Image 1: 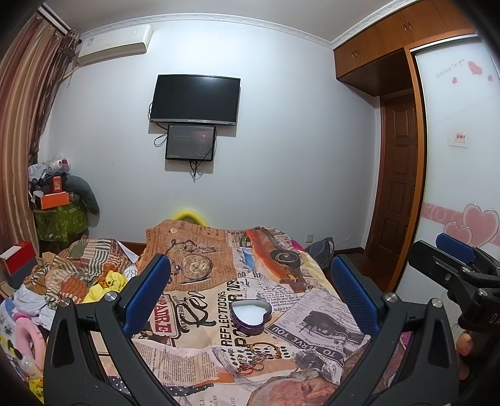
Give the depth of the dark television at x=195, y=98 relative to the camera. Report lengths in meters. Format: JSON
{"result_m": 1.37}

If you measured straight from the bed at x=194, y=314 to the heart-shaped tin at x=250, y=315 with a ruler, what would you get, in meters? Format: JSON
{"result_m": 0.15}

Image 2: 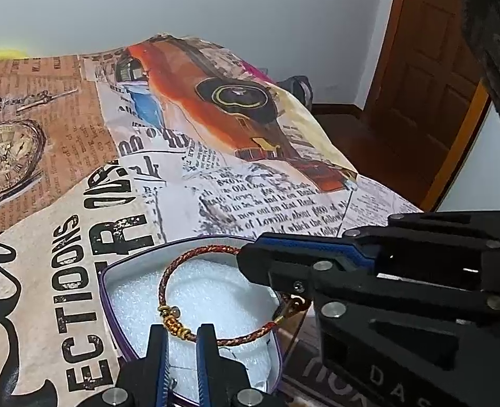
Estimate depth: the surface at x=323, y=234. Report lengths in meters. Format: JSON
{"result_m": 0.25}

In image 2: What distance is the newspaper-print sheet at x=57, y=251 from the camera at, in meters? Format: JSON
{"result_m": 0.18}

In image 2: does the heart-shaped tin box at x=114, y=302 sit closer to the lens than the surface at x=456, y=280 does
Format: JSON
{"result": false}

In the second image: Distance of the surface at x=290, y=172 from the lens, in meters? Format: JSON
{"result_m": 0.31}

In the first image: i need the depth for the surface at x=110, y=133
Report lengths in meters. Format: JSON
{"result_m": 1.30}

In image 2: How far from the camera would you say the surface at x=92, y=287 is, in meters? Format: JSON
{"result_m": 0.17}

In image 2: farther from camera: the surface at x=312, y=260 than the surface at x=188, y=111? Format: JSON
{"result": false}

